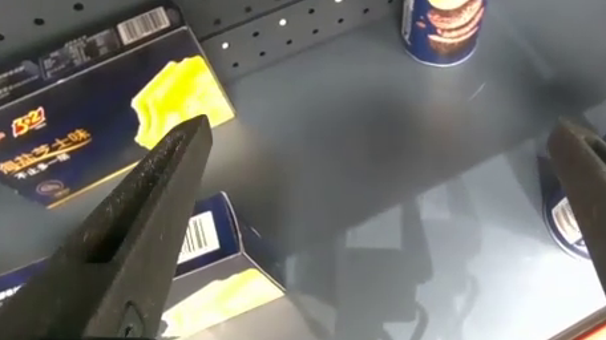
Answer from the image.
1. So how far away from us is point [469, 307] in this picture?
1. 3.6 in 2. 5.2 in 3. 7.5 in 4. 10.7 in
4
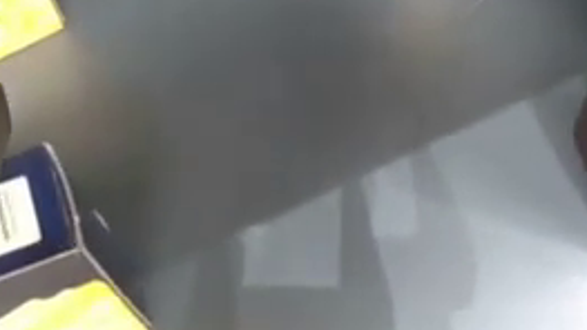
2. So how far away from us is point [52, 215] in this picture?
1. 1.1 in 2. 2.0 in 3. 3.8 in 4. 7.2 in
4
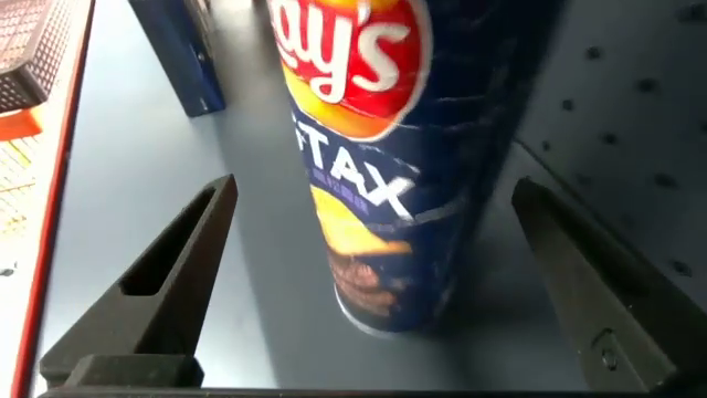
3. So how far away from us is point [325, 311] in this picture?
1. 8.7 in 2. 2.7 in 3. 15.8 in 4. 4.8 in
1
